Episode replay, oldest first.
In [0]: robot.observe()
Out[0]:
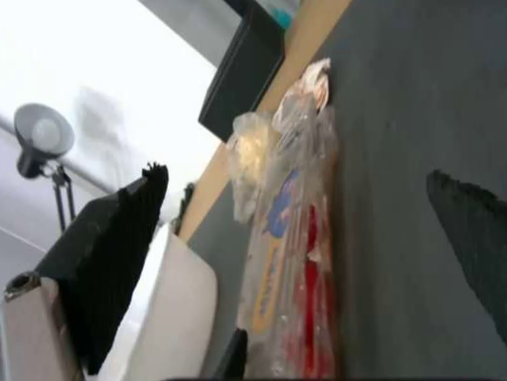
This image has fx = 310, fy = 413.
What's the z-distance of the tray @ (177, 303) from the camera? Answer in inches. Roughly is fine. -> 16in
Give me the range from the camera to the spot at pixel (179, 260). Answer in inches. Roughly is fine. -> 17in
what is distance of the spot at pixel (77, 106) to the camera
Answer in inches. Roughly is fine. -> 38in
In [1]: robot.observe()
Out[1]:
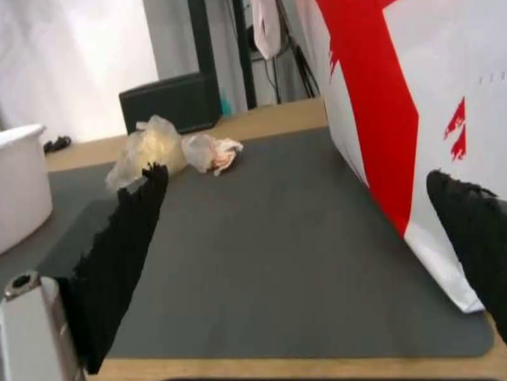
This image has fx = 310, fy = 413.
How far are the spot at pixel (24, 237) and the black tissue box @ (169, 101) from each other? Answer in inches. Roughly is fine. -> 15in
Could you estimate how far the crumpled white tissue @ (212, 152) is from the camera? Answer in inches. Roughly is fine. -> 18in
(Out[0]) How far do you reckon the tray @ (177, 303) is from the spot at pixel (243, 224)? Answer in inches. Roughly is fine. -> 5in
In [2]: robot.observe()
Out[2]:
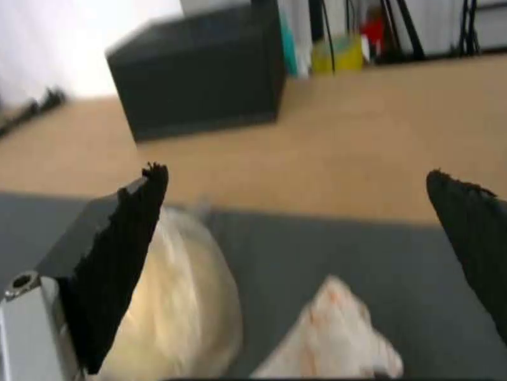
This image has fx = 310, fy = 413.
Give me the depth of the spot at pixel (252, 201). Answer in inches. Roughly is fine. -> 11in
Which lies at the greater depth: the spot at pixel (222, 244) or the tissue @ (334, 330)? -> the spot at pixel (222, 244)
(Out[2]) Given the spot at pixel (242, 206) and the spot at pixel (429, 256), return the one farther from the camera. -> the spot at pixel (242, 206)
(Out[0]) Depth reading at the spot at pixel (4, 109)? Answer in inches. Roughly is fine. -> 39in
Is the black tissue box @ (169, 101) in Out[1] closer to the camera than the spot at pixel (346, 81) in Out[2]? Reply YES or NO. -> NO
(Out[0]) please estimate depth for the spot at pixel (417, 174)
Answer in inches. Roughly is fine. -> 8in
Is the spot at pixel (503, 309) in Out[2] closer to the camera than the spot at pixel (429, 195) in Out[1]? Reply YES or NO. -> YES
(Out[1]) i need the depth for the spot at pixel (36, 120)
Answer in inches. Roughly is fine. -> 39in
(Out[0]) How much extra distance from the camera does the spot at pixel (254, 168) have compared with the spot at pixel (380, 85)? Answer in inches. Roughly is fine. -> 5in
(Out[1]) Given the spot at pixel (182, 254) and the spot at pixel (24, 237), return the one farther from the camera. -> the spot at pixel (24, 237)
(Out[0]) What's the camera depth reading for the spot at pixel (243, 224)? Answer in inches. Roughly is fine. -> 18in
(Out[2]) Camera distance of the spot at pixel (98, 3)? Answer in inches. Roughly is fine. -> 23in
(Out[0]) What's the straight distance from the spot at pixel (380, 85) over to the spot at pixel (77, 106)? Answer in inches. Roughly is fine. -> 37in
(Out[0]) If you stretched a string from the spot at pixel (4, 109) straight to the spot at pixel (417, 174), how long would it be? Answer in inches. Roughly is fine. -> 47in
